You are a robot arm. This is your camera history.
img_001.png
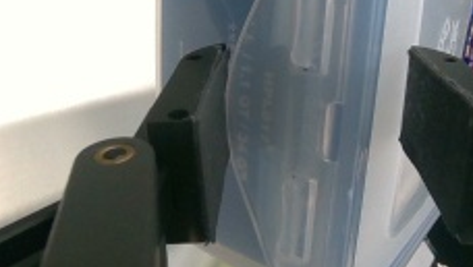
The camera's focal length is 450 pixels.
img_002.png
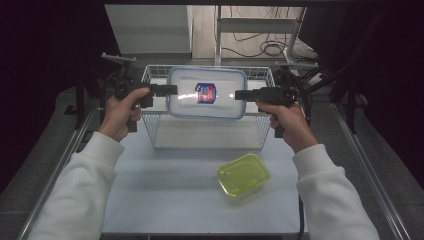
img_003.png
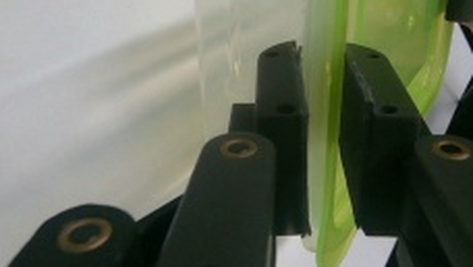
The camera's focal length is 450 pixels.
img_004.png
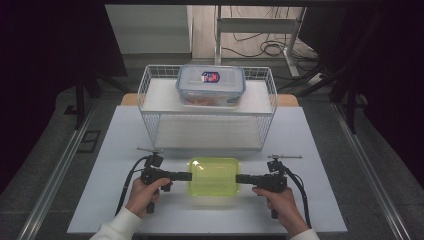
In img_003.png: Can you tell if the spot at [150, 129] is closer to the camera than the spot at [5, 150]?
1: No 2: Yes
1: No
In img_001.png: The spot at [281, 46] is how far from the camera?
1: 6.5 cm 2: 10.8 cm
2: 10.8 cm
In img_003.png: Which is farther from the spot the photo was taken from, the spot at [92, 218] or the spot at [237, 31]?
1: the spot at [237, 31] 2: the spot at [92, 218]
1: the spot at [237, 31]
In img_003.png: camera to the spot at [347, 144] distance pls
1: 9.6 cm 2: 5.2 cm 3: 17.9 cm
1: 9.6 cm
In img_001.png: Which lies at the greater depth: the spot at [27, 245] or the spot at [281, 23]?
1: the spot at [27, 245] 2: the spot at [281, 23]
2: the spot at [281, 23]
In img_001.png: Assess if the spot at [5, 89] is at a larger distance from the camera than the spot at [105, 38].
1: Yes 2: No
2: No
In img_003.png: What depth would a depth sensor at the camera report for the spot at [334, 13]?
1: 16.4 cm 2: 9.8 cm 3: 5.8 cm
2: 9.8 cm
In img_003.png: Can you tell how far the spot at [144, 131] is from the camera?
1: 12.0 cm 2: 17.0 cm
2: 17.0 cm
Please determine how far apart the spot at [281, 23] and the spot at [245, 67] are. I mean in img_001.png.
1.8 cm
